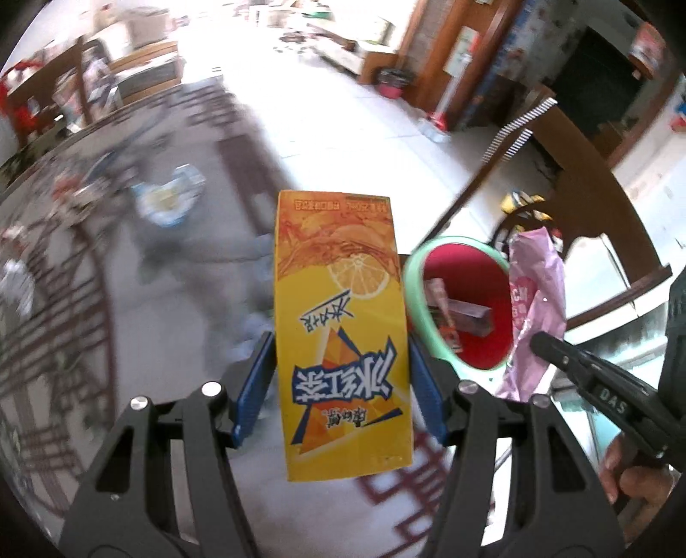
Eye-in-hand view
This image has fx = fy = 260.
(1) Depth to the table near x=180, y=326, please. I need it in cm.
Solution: roughly 20.4 centimetres
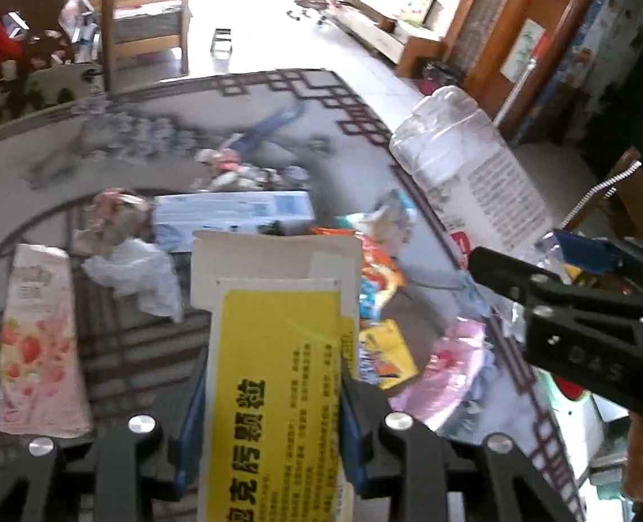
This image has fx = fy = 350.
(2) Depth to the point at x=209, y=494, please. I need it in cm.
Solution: roughly 7.8 centimetres
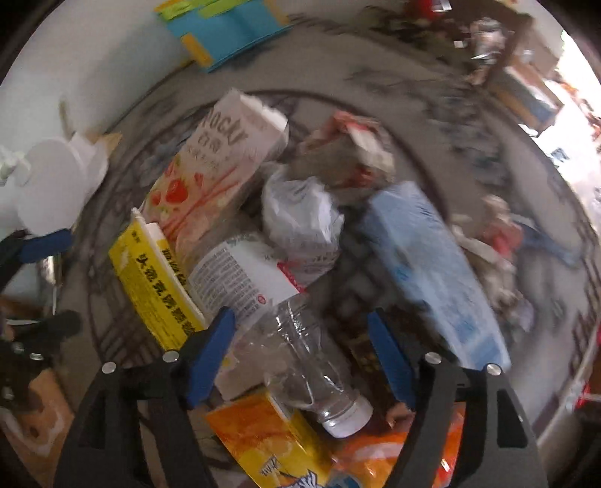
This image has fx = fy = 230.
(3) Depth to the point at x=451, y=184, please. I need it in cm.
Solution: roughly 18.4 centimetres
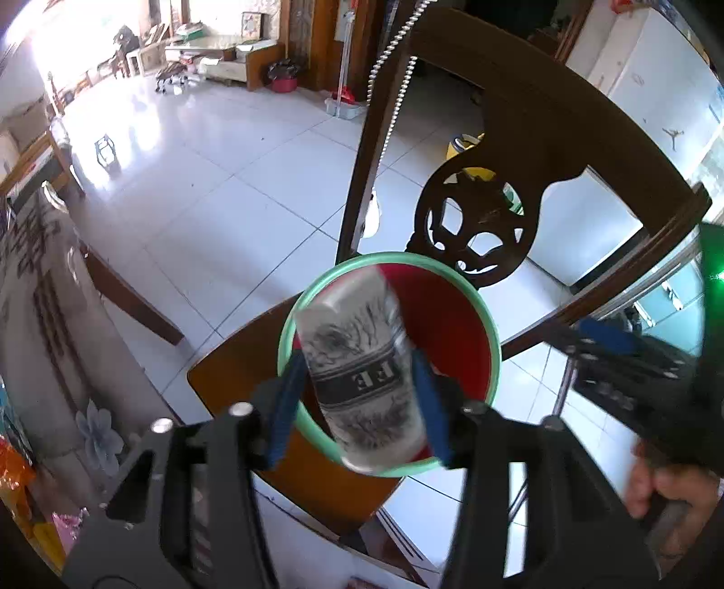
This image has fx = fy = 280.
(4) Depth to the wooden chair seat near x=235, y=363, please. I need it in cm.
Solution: roughly 46.7 centimetres
